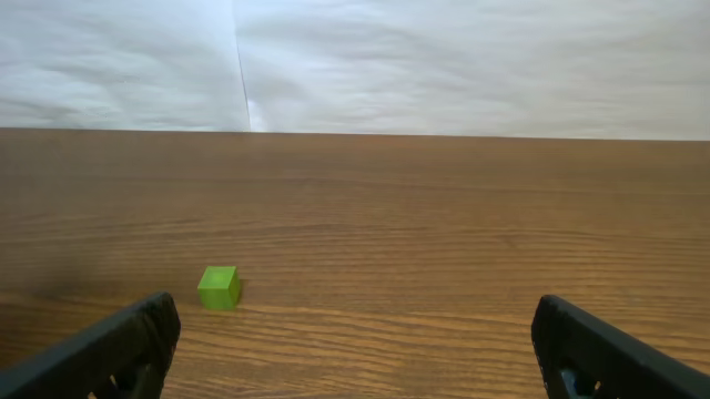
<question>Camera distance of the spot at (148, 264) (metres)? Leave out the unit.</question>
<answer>0.368</answer>
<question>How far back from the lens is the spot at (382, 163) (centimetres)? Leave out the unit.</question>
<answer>54.8</answer>
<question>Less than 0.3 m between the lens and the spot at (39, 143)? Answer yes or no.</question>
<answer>no</answer>
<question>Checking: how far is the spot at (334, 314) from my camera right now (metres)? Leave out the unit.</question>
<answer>0.312</answer>
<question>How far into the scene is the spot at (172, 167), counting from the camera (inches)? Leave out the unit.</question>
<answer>21.2</answer>
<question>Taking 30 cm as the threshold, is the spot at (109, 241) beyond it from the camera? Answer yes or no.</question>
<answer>yes</answer>
